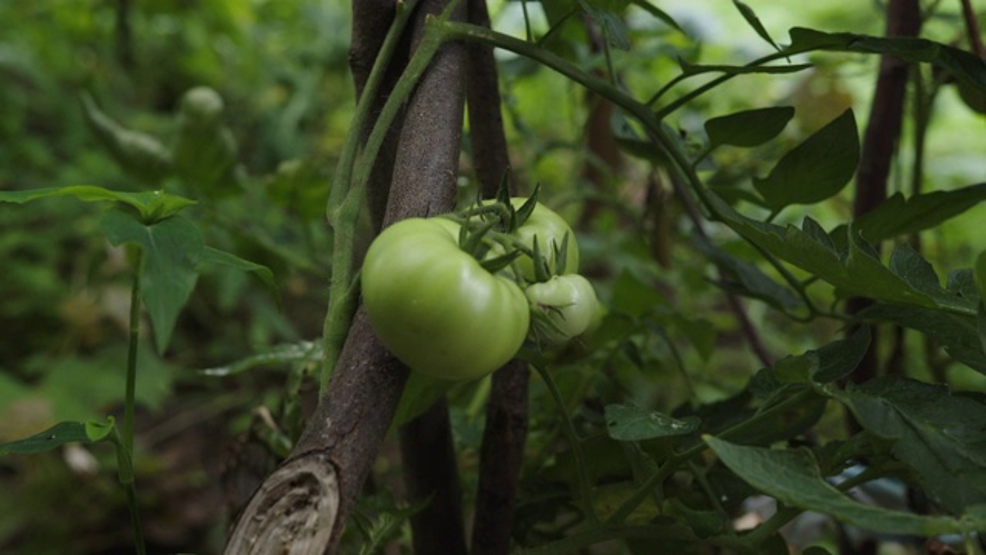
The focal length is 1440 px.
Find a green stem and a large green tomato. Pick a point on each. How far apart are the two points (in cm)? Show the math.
Green stem: at (595, 87), depth ≈ 67.6 cm
Large green tomato: at (441, 302), depth ≈ 52.3 cm
Gap in the image plane ≈ 11.9 cm
Depth gap = 67.6 - 52.3 = 15.3 cm
Straight-line distance = √(gap in the image plane² + depth gap²) = √(11.9² + 15.3²) = 19.4 cm
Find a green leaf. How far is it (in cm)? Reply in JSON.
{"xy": [820, 495], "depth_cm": 53.0}
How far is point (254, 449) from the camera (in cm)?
78.9
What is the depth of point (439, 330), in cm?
52.8
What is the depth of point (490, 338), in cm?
53.2
